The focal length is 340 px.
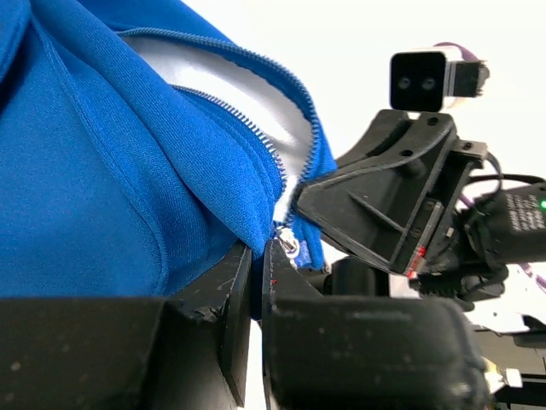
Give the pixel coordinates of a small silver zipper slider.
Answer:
[291, 247]

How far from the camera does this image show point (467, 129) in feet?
1.880

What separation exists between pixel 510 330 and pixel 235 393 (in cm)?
50.1

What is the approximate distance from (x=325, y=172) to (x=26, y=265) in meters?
0.136

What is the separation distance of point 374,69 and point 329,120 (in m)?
0.128

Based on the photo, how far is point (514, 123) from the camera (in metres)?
0.538

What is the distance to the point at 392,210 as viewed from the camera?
0.203 metres

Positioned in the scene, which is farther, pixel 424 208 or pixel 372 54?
pixel 372 54

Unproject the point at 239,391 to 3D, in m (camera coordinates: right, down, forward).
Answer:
(-0.008, 0.046, 0.084)

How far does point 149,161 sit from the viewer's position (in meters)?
0.126

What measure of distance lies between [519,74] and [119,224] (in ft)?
2.026

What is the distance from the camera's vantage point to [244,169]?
129mm

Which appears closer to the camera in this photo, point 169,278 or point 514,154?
point 169,278

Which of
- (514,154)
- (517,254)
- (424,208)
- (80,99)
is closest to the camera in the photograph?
(80,99)

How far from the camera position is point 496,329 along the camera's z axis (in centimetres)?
44.5

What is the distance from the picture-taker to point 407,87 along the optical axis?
247mm

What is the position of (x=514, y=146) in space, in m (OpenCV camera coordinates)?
(0.401, -0.103, 0.551)

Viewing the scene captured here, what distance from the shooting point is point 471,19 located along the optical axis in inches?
20.14
